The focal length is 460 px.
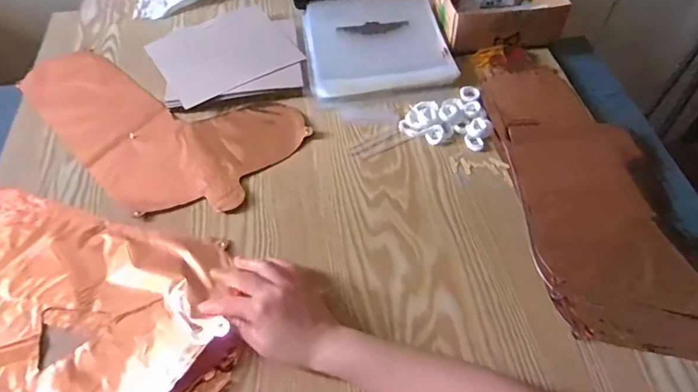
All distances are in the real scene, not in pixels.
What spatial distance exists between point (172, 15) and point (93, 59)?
0.15m

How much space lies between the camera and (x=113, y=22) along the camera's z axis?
0.80 m

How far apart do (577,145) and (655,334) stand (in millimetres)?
255

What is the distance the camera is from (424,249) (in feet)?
1.76

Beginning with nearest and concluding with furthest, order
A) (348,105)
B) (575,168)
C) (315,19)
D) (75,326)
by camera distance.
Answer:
(75,326), (575,168), (348,105), (315,19)

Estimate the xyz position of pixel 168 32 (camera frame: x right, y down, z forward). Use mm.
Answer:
(-297, -271, 767)

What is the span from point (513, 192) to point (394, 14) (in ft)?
1.23

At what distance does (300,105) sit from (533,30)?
388 millimetres

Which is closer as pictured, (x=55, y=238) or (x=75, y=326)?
(x=75, y=326)

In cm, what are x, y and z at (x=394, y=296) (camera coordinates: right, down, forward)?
(5.1, 10.9, 50.5)

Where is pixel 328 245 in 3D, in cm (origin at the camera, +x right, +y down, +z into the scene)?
(-2.3, 5.7, 54.1)

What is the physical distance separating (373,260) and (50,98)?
0.54 m

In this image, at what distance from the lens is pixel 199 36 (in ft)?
2.42

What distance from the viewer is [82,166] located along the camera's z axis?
0.61 m

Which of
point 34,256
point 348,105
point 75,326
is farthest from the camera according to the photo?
point 348,105

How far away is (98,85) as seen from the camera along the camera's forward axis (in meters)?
0.72

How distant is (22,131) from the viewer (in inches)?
26.55

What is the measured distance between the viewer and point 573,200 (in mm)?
577

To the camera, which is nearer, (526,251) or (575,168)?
(526,251)

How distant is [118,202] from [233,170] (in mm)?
142

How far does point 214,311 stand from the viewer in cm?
45.8

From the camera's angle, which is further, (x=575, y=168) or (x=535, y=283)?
(x=575, y=168)

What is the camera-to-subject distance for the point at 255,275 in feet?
1.56
